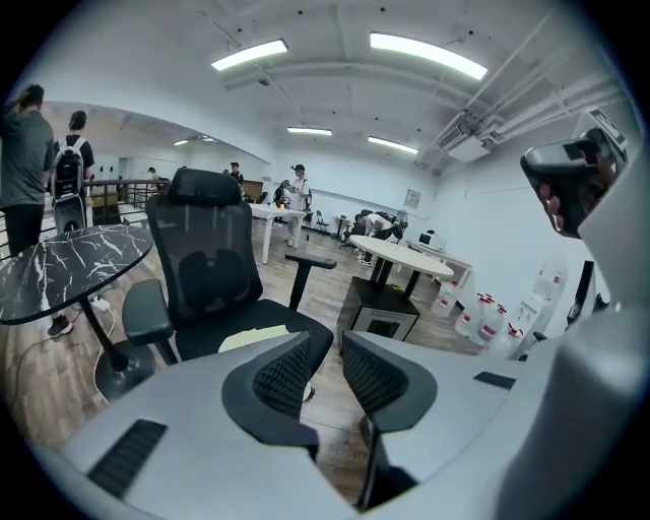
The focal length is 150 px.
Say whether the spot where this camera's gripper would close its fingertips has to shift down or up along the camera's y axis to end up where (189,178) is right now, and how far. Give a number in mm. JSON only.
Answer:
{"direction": "up", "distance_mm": 423}

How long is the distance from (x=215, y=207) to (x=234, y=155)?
5.386 m

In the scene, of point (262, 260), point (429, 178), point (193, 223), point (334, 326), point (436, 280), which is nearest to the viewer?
point (193, 223)

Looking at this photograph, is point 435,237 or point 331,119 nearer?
point 435,237

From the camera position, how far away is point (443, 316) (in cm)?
192.2

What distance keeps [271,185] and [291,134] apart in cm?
222.5

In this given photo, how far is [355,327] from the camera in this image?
1012mm

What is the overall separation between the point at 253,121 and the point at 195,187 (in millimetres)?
5253

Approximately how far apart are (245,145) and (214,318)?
537.3 cm

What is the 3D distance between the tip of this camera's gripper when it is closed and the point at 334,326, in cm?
152.5

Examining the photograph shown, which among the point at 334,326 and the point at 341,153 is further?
the point at 341,153

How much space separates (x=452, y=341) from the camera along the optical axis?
4.621 ft

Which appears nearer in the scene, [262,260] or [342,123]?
[262,260]

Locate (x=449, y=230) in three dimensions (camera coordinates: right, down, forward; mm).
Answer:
(3438, -698, 3456)

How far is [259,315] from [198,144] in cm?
623.3

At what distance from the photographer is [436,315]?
77.13 inches

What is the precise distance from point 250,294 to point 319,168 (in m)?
5.864

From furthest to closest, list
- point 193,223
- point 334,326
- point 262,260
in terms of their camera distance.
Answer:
point 262,260, point 334,326, point 193,223

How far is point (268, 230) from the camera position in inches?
86.40

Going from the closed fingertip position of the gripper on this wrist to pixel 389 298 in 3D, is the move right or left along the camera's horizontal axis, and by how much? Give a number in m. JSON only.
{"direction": "right", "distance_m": 0.500}

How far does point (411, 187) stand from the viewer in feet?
16.234

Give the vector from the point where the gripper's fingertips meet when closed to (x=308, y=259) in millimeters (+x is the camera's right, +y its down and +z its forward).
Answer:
(-78, -35, 581)

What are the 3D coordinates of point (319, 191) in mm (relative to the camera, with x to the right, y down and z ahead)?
(-167, -2518, 5717)

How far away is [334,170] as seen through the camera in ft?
17.505

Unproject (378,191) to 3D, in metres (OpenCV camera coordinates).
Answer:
(2.030, -2.387, 5.252)

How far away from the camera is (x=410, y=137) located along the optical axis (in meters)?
3.465

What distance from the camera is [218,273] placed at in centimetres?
66.5
